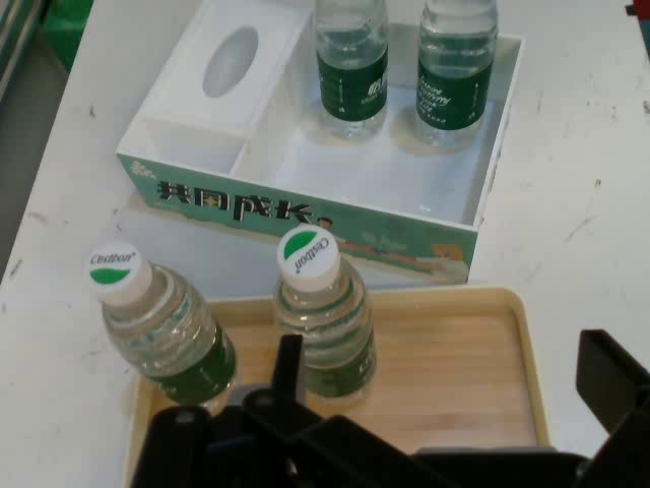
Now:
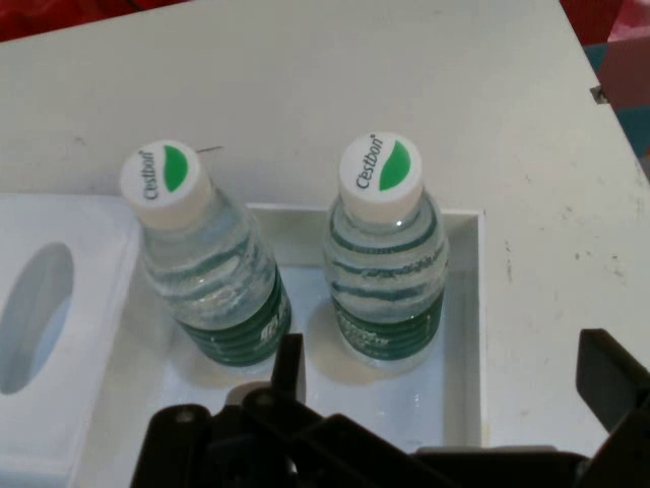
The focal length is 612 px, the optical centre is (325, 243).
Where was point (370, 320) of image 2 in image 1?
[440, 75]
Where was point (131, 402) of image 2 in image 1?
[277, 128]
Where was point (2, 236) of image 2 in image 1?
[215, 18]
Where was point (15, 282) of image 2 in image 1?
[220, 44]
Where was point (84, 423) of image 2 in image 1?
[257, 114]
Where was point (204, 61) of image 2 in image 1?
out of view
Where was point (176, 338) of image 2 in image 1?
[304, 114]
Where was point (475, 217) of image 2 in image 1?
[519, 42]
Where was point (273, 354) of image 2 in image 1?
[370, 117]
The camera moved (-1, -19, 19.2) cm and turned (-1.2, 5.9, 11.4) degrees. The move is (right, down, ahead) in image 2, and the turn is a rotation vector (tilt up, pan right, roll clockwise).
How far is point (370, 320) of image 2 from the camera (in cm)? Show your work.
Match in image 1: (440, 75)
Lens distortion: small
With the camera's turn undone = (440, 75) rotated by (1.2, -5.9, -11.4) degrees = (340, 50)
Shift in y = 50 - 320 = -270 px
Pixels from centre = 50 - 243 = -193 px
Depth = (focal length · move down - pixels from centre · move ahead) / shift = (612 · (-19) - (-193) · 19.2) / (-270) = (-11628 - (-3705.6)) / (-270) = -7922.4 / (-270) = 29.3 cm
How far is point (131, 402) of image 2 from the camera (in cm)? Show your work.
Match in image 1: (277, 128)
Lens distortion: small
With the camera's turn undone = (277, 128) rotated by (1.2, -5.9, -11.4) degrees = (189, 131)
Shift in y = 131 - 402 = -271 px
Pixels from centre = 131 - 243 = -112 px
Depth = (focal length · move down - pixels from centre · move ahead) / shift = (612 · (-19) - (-112) · 19.2) / (-271) = (-11628 - (-2150.4)) / (-271) = -9477.6 / (-271) = 35.0 cm
